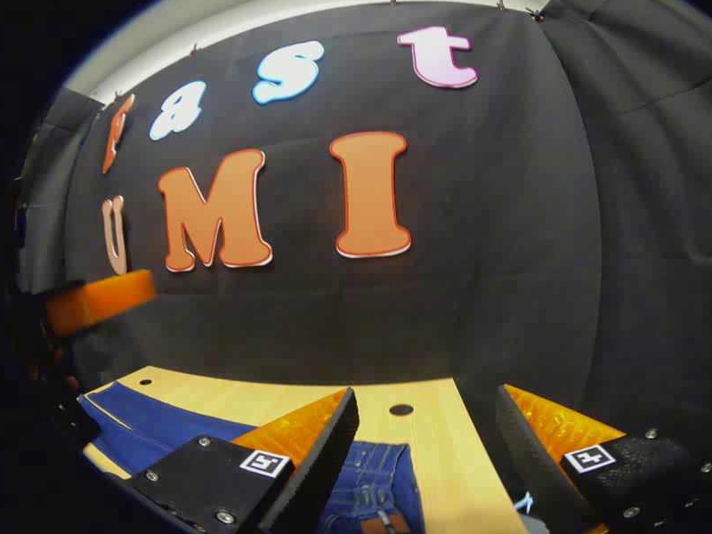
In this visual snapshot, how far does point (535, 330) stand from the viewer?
19.17 inches

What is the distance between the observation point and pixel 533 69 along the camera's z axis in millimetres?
398

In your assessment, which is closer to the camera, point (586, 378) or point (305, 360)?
point (586, 378)

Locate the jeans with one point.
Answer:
(373, 494)

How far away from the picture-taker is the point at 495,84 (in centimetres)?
46.4

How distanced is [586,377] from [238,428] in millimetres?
719

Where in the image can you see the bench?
[453, 472]

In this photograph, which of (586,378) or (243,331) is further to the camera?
(243,331)

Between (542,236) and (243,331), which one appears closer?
(542,236)

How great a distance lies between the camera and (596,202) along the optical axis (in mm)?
369

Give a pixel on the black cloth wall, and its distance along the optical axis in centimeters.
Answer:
(560, 250), 43.5 centimeters

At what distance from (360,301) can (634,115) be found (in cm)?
68.6

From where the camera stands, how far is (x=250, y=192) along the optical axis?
1.858 ft

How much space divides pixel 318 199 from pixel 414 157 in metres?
0.215

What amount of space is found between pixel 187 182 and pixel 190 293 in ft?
0.991

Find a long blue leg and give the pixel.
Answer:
(149,424)

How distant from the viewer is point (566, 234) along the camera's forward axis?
42.3 centimetres

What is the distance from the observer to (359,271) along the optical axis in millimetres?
583

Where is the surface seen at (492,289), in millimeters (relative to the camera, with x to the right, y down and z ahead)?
(286, 56, 549)

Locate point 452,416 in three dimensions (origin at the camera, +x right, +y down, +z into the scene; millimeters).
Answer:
(164, 321, 441)

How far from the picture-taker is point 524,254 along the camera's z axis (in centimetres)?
49.3
